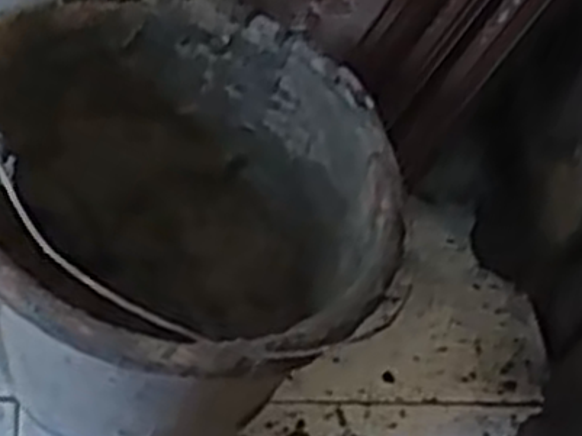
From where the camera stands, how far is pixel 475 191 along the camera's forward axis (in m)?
0.94

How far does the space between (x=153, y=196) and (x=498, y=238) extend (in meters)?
0.34

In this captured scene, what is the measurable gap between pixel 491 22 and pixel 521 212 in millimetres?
252

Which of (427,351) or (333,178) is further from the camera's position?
(427,351)

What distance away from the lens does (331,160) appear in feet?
2.29

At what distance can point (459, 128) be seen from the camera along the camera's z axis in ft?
2.81

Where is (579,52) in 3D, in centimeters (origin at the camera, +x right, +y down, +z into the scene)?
(20.1, -11.6, 82.6)

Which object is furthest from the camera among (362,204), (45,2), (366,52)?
(366,52)

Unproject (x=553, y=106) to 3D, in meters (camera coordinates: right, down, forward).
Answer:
(0.193, -0.083, 0.870)

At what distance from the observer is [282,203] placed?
0.74 metres

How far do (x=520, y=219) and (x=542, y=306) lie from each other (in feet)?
0.42

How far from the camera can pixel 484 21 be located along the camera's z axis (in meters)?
0.75

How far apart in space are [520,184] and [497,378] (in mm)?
192

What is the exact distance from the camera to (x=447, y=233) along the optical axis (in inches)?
35.85

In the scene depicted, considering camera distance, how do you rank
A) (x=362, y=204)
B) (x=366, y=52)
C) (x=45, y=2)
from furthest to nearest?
(x=366, y=52)
(x=45, y=2)
(x=362, y=204)

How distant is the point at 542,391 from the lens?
0.82m

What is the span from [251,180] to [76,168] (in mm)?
118

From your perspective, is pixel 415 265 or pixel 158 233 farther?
pixel 415 265

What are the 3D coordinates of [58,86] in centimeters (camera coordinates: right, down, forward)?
(-15.2, -8.7, 73.2)

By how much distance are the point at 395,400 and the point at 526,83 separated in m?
0.24

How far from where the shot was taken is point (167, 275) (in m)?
0.75

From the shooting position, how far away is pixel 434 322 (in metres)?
0.83

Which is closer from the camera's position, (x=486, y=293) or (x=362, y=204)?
(x=362, y=204)
